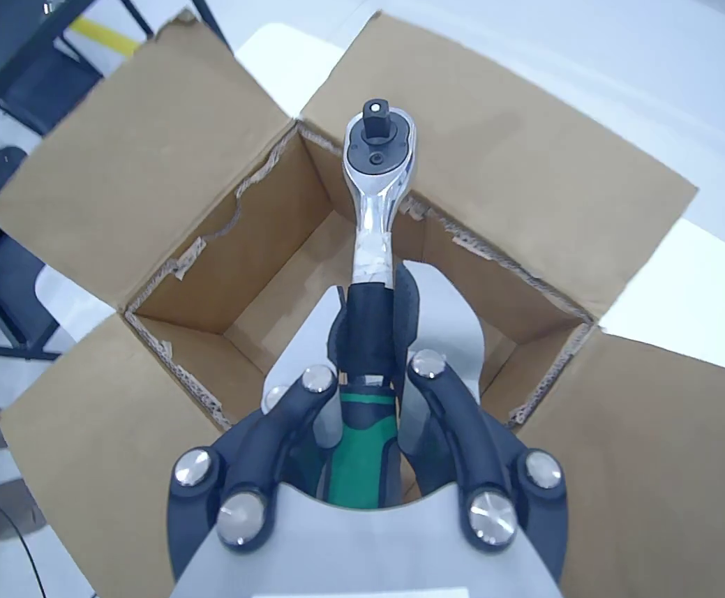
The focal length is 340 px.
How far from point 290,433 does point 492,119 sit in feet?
0.888

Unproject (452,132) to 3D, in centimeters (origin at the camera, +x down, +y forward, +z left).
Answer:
(-13.1, 25.9, -7.1)

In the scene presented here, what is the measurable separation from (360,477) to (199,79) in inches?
13.14

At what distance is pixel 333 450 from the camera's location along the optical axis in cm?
10.0

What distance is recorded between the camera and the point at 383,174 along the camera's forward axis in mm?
141

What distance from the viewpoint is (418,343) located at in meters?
0.092

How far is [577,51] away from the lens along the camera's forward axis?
3.637 feet

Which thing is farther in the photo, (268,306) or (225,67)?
(268,306)

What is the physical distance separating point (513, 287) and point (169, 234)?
29.1cm

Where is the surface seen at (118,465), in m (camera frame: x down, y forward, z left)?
(0.112, 0.236, 0.164)

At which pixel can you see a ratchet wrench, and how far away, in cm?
(372, 213), 13.9 cm

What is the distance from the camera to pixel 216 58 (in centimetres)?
28.3

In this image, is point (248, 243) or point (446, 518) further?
point (248, 243)

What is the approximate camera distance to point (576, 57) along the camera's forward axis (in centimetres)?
110.4

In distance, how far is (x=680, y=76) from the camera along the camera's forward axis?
1.033 m

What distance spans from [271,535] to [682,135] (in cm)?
155.6

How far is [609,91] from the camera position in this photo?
3.471 feet

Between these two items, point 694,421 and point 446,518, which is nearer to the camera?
point 446,518
